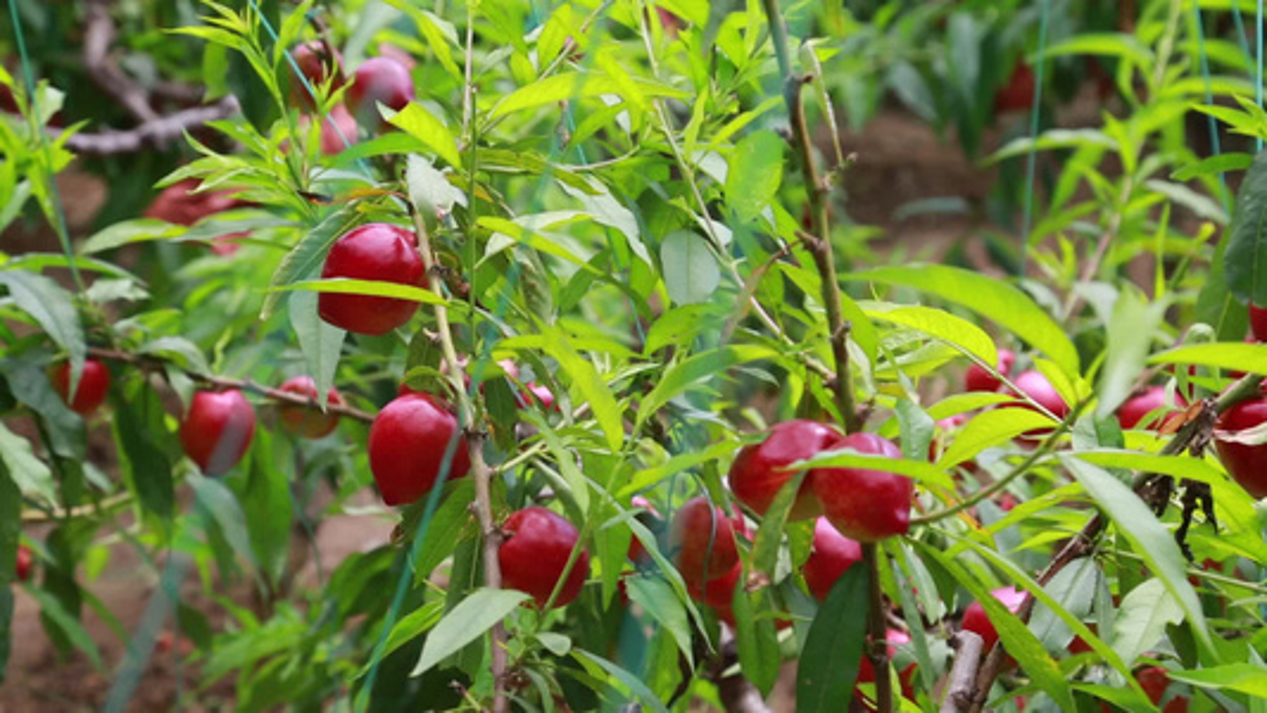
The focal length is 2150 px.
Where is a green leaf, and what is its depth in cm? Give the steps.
Position in the image: (985, 305)
Opposite edges: (845, 276), (1073, 343)
Apparent size = √((1073 − 845)² + (343 − 276)²) = 238 px
Physical size ≈ 11.7 cm
Distance = focal length × physical size ÷ apparent size = 2150 × 11.7 ÷ 238 = 105.7 cm
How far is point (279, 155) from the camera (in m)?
1.36
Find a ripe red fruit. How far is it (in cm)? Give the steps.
Position in the image: (773, 464)
Opposite edges: (742, 502), (828, 426)
Apparent size = √((828 − 742)² + (502 − 426)²) = 115 px
Physical size ≈ 6.1 cm
Distance = focal length × physical size ÷ apparent size = 2150 × 6.1 ÷ 115 = 114.0 cm
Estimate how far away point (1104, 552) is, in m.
1.27
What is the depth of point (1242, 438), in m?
1.18
